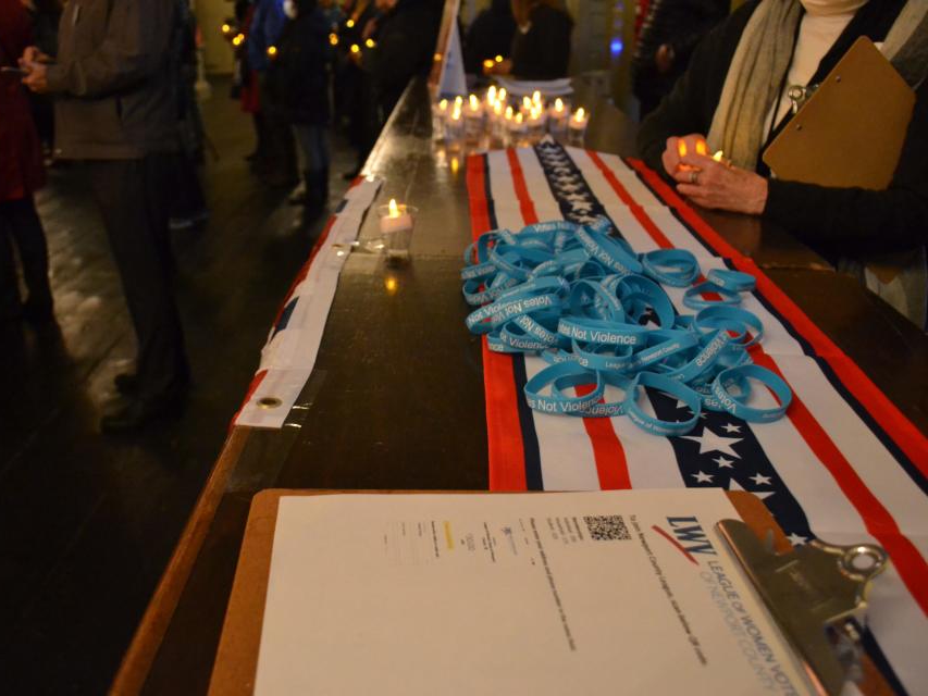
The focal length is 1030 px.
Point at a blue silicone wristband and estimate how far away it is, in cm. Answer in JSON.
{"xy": [740, 399], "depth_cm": 84.6}
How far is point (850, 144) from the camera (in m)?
1.234
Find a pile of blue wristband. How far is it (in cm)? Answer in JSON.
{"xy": [617, 325], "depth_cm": 87.6}
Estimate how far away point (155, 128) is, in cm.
166.3
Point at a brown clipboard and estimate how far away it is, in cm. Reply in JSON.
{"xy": [848, 125], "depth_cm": 122.0}
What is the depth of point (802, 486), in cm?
75.3
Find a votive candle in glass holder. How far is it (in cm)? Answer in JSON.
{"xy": [396, 231], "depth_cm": 117.7}
